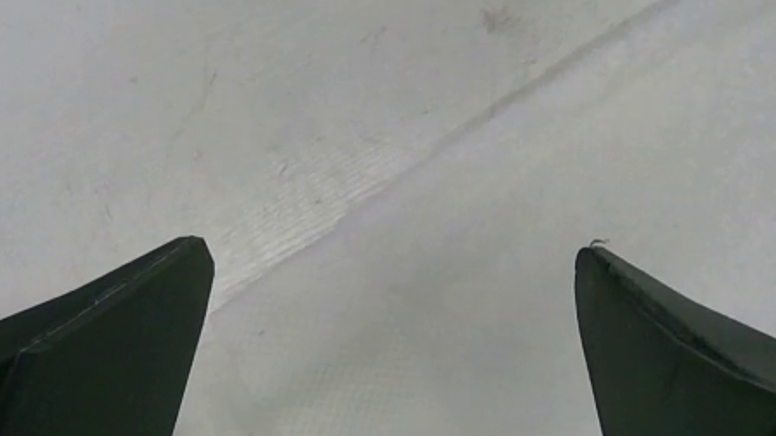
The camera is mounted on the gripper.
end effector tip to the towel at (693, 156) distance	24.8 cm
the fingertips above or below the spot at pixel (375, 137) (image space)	below
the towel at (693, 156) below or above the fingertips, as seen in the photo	above
